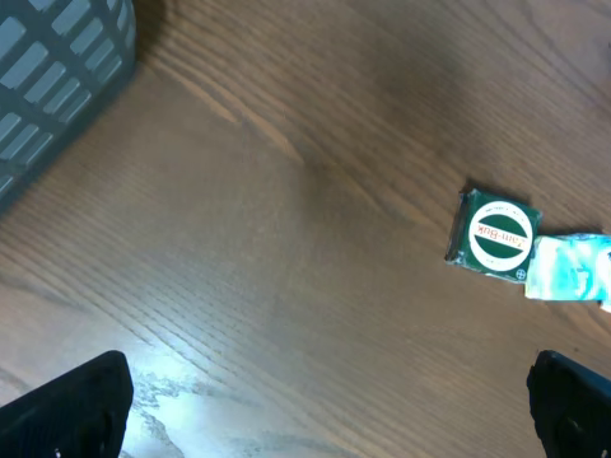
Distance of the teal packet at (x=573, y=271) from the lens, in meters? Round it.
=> approximately 0.33 meters
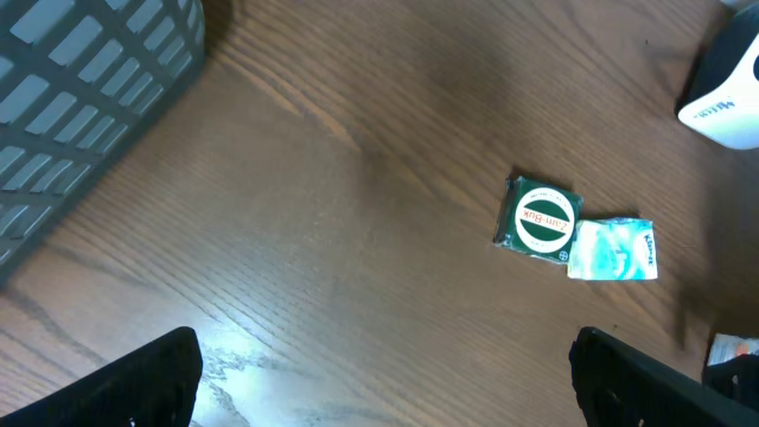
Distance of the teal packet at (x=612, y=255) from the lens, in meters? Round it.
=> approximately 0.33 meters
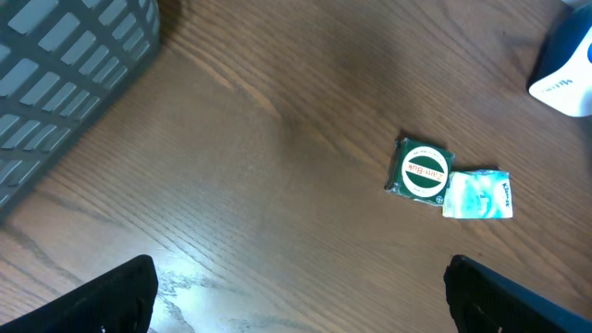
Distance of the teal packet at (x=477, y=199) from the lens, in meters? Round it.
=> approximately 0.33 meters
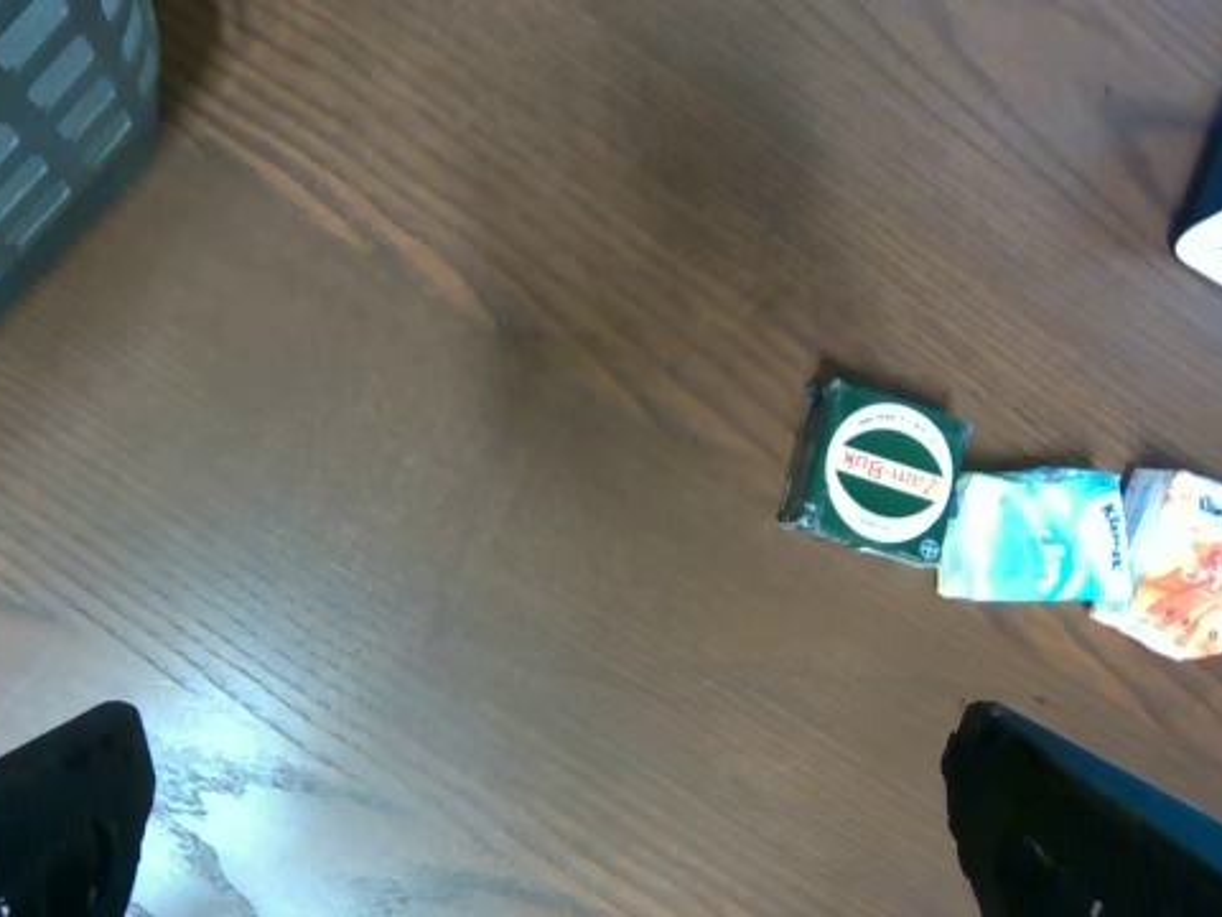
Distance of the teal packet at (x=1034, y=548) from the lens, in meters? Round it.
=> approximately 0.33 meters
